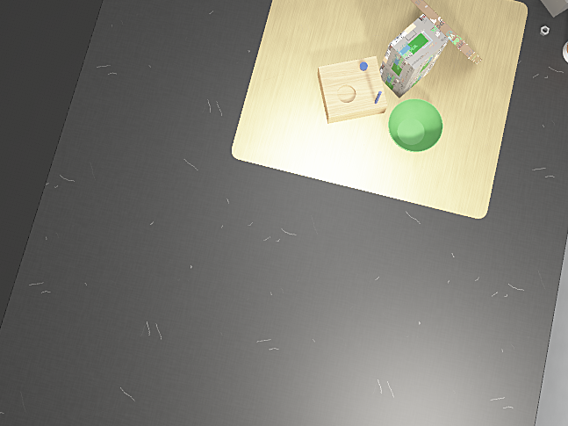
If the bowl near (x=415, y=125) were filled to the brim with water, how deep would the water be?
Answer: approx. 1.6in
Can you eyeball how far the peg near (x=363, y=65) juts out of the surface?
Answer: approx. 0.3in
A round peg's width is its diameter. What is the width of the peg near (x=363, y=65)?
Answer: approx. 0.5in
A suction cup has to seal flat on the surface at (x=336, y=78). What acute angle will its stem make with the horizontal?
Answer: approx. 90°
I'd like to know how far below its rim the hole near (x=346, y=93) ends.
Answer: approx. 0.3in
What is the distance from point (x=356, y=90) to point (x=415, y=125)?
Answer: approx. 4.5in
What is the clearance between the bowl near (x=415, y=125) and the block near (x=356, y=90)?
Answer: approx. 0.4in
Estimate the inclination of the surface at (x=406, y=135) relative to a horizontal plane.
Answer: approx. 0°
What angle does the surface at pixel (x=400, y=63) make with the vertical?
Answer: approx. 0°
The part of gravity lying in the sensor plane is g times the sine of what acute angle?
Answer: approx. 7°
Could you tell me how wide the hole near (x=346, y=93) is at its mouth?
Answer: approx. 1.2in
